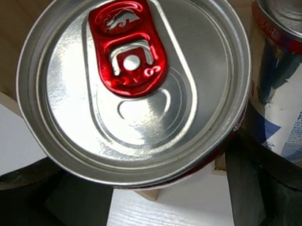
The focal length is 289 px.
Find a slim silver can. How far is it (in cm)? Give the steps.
Position in the image: (136, 74)
Edge pixels: (19, 62), (248, 89)
Apparent size = sqrt((248 - 19)^2 + (89 - 62)^2) = 231 px
Real size ≈ 7.0 cm
Depth = focal length * real size / apparent size = 289 * 7.0 / 231 = 8.8 cm
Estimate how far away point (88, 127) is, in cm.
8.3
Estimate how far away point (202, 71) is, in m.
0.09
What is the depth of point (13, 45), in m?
0.14
